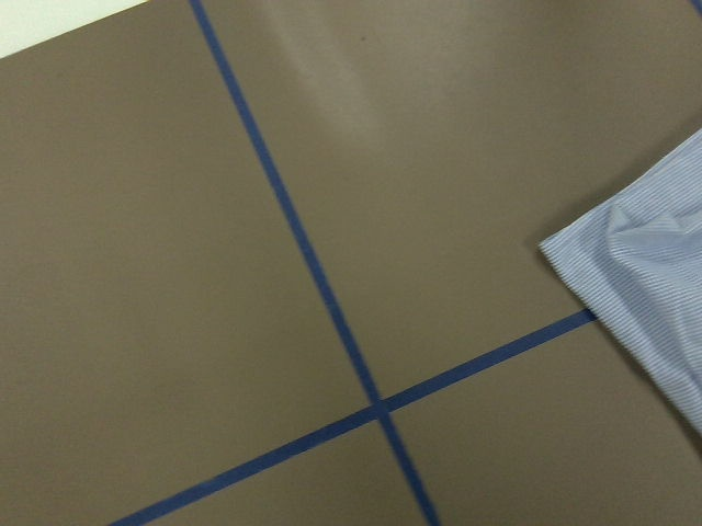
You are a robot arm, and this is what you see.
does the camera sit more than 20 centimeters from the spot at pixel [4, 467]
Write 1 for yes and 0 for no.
1
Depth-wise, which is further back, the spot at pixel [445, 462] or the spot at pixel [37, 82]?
The spot at pixel [37, 82]
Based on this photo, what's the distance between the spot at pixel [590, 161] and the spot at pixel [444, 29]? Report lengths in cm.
~16.6 centimeters
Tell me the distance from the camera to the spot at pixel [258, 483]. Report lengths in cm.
~36.0 centimeters
